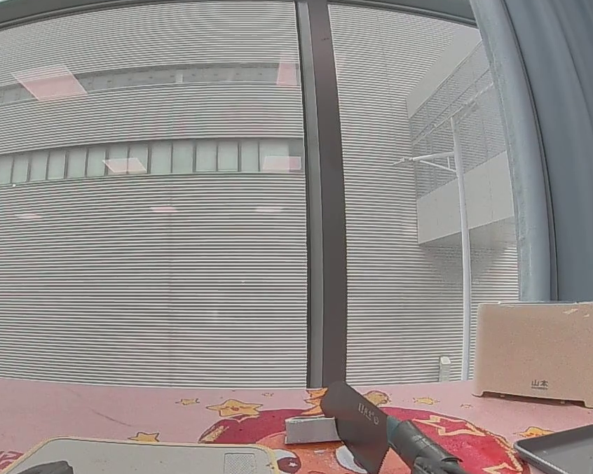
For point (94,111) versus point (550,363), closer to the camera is point (550,363).
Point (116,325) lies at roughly 99.6 cm from the camera.
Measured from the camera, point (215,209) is 109.8 cm away.
